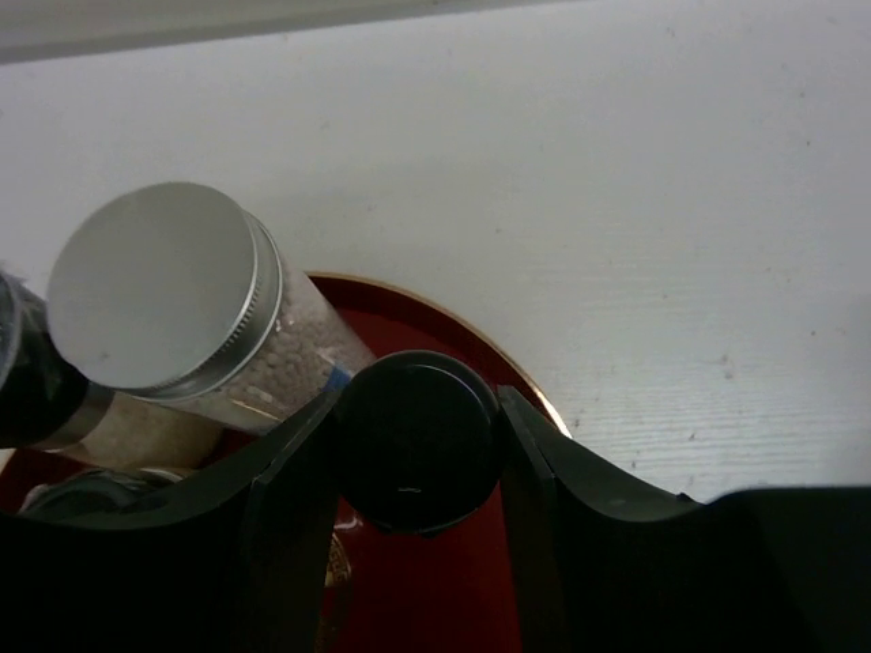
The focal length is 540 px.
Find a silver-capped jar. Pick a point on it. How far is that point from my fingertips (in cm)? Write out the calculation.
Where the fingertips would meet: at (419, 400), depth ≈ 14.9 cm
Silver-capped jar: at (180, 309), depth ≈ 12.9 cm
Forward = object depth − fingertip depth = 12.9 − 14.9 = -2.0 cm
Right of the fingertips ≈ -5.7 cm
Down from the fingertips ≈ -2.5 cm
Distance = √(forward² + right² + down²) = √((-2.0)² + (-5.7)² + (-2.5)²) = 6.5 cm
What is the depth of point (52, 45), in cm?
39.1
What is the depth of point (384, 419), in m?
0.122
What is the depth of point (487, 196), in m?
0.302
